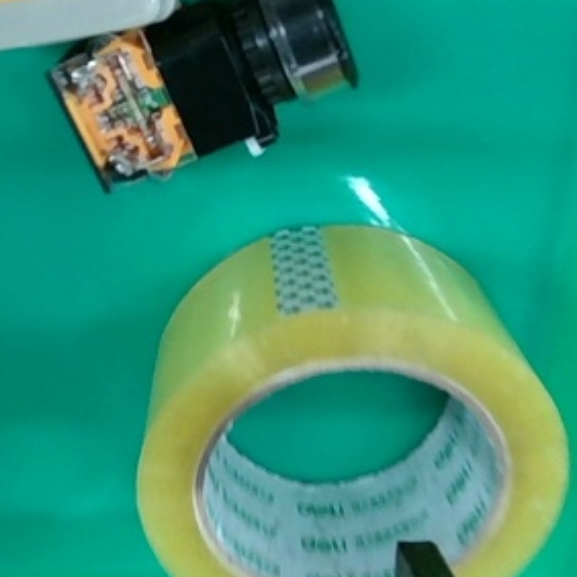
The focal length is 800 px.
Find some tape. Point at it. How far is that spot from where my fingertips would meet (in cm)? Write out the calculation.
Where the fingertips would meet: pixel (165, 560), depth ≈ 16.4 cm
Tape: pixel (287, 557), depth ≈ 23.4 cm
Ahead = object depth - fingertip depth = 23.4 - 16.4 = 7.0 cm
Right of the fingertips ≈ 3.2 cm
Down from the fingertips ≈ 2.6 cm
Distance = √(ahead² + right² + down²) = √(7.0² + 3.2² + 2.6²) = 8.1 cm
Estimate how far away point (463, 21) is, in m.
0.200
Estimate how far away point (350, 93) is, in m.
0.208
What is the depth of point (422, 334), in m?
0.185
